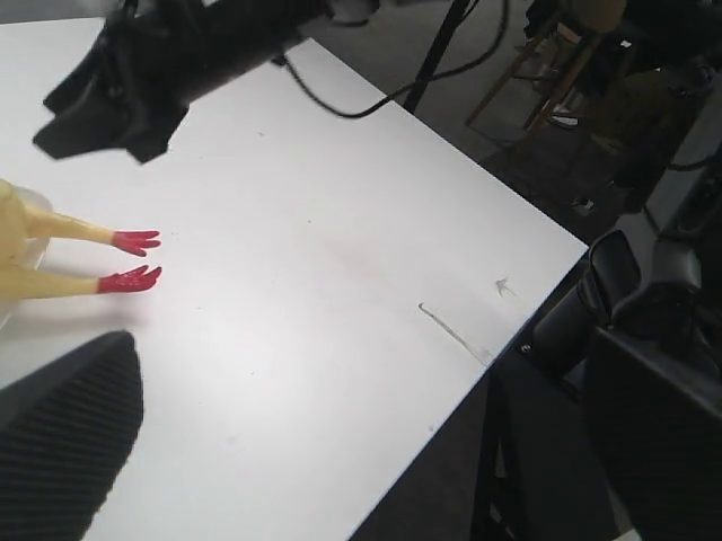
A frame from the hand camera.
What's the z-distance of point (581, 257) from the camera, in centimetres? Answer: Approximately 77.2cm.
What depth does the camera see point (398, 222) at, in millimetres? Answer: Approximately 674mm.
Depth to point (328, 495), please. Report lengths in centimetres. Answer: Approximately 41.3cm.
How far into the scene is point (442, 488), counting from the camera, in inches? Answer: Approximately 17.9in.
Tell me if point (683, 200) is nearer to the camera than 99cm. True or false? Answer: True.
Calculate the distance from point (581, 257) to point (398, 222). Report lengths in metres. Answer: Approximately 0.281m.
